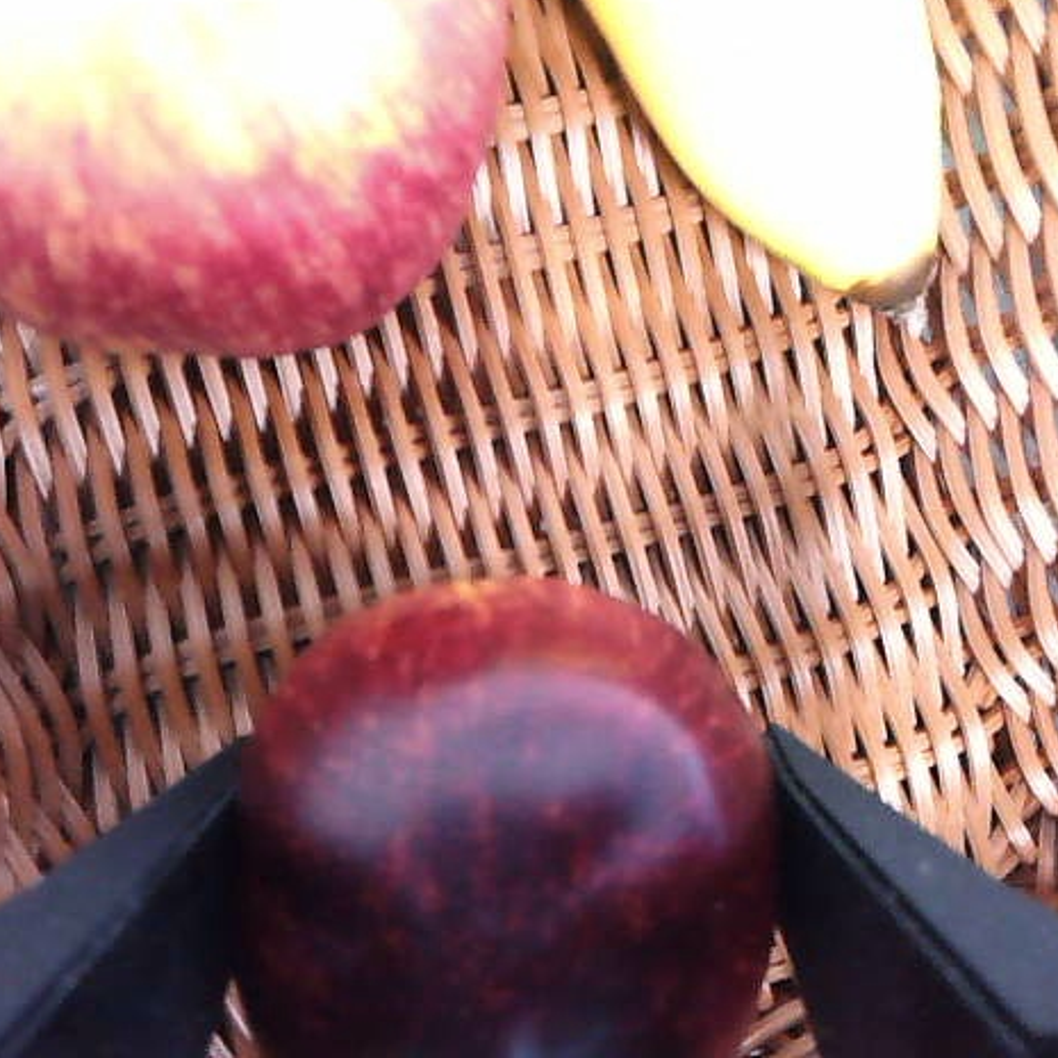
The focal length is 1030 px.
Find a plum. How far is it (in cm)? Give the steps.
Pixel: (508, 833)
Opposite edges: (240, 817), (774, 817)
Size in pixels = 774 - 240 = 534 px
Real size ≈ 5.2 cm
Distance from the camera = focal length * real size / size in pixels = 1030 * 5.2 / 534 = 10.0 cm
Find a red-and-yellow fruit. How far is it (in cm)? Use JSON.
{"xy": [155, 124], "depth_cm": 8.9}
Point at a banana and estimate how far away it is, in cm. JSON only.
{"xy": [783, 103], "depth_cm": 12.8}
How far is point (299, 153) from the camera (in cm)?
9.4
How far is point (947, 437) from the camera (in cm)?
15.6
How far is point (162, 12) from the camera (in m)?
0.087
